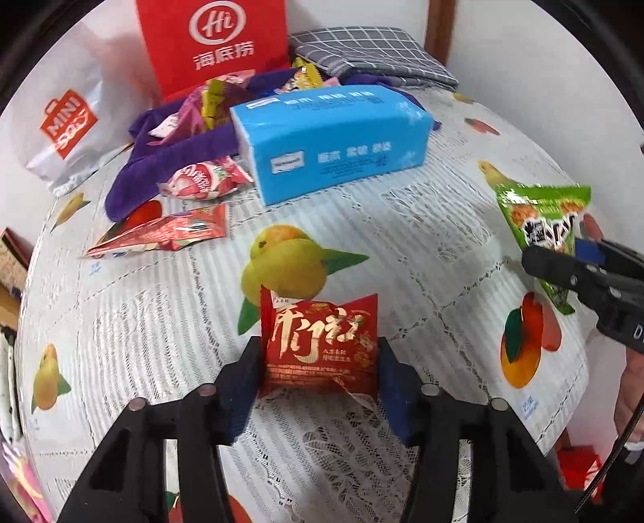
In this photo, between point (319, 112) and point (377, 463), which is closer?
point (377, 463)

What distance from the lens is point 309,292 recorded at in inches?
5.62

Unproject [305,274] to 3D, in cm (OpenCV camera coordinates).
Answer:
(-0.7, -0.3, 14.9)

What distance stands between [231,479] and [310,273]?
0.13m

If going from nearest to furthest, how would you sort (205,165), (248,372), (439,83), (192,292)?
(248,372) → (192,292) → (205,165) → (439,83)

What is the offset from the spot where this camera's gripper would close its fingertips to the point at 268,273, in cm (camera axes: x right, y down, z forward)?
(-3.0, -3.8, 2.0)

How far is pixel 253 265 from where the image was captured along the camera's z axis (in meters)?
0.15

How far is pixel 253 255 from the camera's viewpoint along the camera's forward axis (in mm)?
158

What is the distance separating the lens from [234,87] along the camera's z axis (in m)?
0.18

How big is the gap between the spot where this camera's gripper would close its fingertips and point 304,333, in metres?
0.03

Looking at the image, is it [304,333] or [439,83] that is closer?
[304,333]

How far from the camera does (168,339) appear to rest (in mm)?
128

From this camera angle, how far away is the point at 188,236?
15.3 cm

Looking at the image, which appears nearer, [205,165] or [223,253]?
[223,253]

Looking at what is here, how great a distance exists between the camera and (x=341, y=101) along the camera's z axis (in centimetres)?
15.6

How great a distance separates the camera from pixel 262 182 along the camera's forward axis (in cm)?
15.9

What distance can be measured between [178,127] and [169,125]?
0.327ft

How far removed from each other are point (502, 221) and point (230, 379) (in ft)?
0.76

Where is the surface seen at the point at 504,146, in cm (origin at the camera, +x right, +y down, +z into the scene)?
(28.1, -20.0, 25.1)

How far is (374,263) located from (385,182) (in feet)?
0.28

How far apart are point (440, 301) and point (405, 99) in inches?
7.00

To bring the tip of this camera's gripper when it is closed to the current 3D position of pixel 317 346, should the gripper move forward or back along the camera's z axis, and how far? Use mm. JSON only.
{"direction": "back", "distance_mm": 28}

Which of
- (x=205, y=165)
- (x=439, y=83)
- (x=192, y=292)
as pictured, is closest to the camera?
(x=192, y=292)

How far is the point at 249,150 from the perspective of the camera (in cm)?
14.1

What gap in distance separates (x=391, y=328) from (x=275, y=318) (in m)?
0.06

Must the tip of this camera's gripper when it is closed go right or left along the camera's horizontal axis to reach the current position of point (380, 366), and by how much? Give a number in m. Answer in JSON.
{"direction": "right", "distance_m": 0.027}

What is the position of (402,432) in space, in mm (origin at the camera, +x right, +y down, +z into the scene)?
(28, 49, 65)
